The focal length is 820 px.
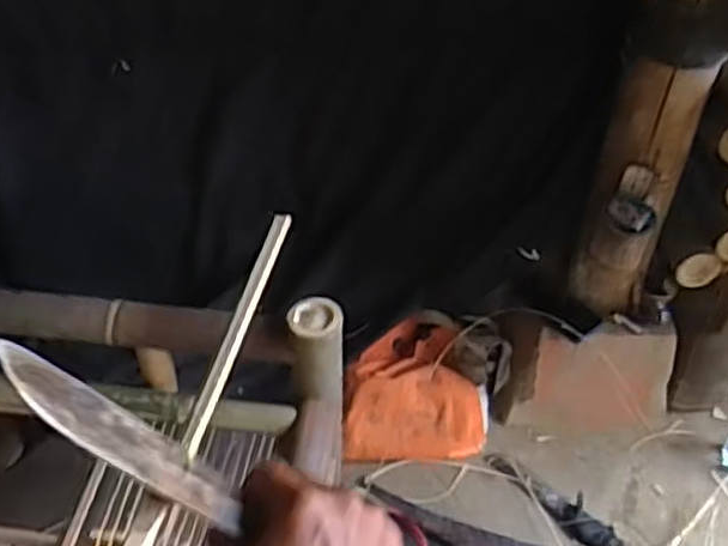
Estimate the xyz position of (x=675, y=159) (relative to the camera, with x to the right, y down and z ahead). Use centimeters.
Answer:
(45.4, -16.5, 119.6)

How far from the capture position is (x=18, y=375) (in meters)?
0.37

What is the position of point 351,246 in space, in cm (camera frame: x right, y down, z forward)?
(-2.3, -4.9, 149.6)

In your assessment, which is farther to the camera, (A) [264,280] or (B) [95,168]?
(B) [95,168]

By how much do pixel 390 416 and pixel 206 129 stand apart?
0.60 meters

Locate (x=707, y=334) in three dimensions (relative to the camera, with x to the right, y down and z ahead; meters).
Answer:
(0.564, 0.101, 1.354)

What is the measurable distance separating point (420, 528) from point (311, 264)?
517mm

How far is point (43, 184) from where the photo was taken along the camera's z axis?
1453 mm

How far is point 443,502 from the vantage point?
1.41m

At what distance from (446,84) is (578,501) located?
76.1cm

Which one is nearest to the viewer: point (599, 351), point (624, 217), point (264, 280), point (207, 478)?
point (207, 478)

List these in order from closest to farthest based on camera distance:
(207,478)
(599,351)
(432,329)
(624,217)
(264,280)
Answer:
(207,478), (264,280), (624,217), (599,351), (432,329)

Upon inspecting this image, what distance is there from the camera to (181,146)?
145.9 cm

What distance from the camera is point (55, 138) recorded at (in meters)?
1.45

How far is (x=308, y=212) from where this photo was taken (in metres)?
1.55

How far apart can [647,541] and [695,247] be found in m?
0.49

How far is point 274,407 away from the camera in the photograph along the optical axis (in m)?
1.20

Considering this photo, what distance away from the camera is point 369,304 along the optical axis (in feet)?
5.01

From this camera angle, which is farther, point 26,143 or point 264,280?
point 26,143

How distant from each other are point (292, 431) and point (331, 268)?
16.37 inches

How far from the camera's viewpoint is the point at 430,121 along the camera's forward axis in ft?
4.69

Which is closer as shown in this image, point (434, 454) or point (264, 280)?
point (264, 280)

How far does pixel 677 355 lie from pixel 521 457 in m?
0.32
